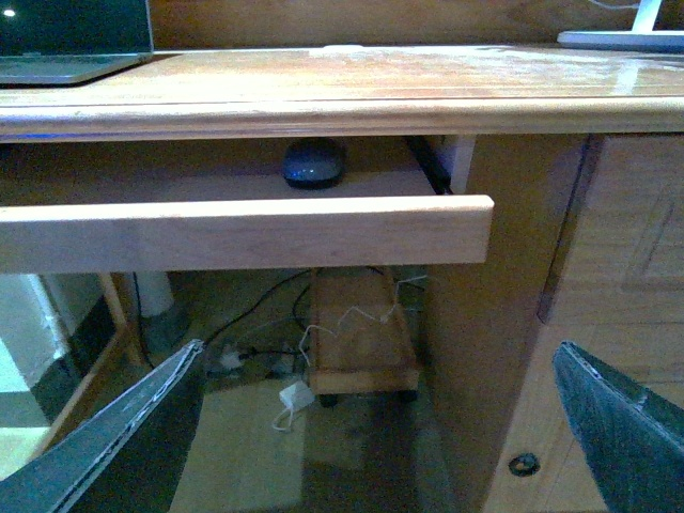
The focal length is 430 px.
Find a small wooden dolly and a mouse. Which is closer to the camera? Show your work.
Small wooden dolly: at (358, 332), depth ≈ 109.7 cm
Mouse: at (312, 162), depth ≈ 33.0 cm
Depths: 33.0 < 109.7
Closer to the camera: mouse
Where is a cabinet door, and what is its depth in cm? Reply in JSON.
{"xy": [628, 214], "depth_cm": 36.8}
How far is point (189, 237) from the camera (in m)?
0.280
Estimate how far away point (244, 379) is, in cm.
111.3
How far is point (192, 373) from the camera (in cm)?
9.2
